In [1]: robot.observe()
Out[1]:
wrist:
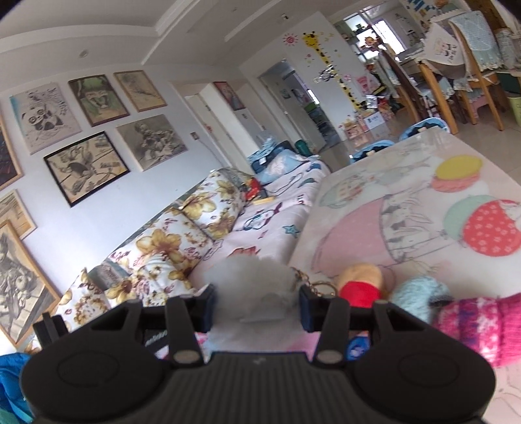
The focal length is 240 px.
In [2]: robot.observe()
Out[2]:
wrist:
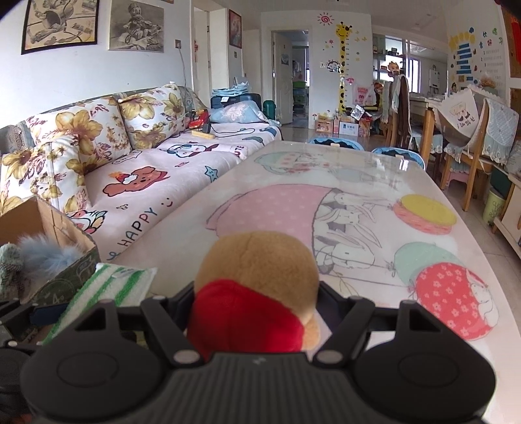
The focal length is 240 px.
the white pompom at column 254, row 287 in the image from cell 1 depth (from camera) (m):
0.1
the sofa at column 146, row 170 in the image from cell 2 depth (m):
0.9
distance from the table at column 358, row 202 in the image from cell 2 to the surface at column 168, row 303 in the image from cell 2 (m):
0.4
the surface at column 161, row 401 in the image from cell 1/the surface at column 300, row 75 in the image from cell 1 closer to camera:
surface at column 161, row 401 in the image from cell 1
